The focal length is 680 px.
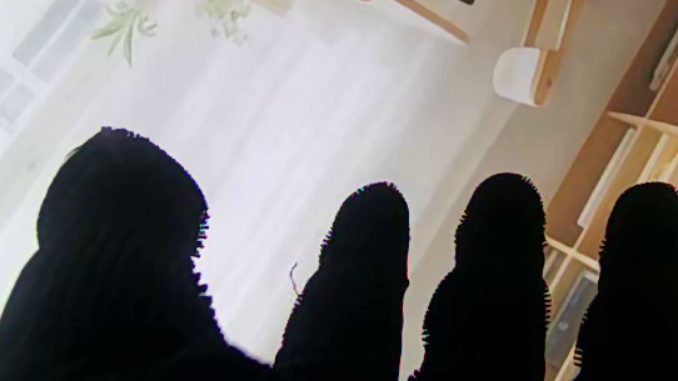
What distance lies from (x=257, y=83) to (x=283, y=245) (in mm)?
144

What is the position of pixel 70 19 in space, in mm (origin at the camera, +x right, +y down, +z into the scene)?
(-261, -172, 727)

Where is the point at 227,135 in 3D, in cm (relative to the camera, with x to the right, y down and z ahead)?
(-9.3, -4.9, 61.9)

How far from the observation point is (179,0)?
0.672 metres

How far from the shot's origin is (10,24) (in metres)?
0.758

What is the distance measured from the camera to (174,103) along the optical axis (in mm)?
646

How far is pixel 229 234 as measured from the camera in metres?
0.607

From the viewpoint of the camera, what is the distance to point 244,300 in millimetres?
593

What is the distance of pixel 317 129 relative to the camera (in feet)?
1.939

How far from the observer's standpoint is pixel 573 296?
50.0 centimetres

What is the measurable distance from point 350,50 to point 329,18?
3.8 cm

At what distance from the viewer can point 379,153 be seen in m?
0.570

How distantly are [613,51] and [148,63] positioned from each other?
421mm

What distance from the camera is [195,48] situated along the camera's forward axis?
25.57 inches

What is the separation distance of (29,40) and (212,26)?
0.213 metres

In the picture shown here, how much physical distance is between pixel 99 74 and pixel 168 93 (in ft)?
0.278

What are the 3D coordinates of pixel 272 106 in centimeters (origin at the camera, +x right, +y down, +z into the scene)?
(-5.5, -7.3, 60.9)
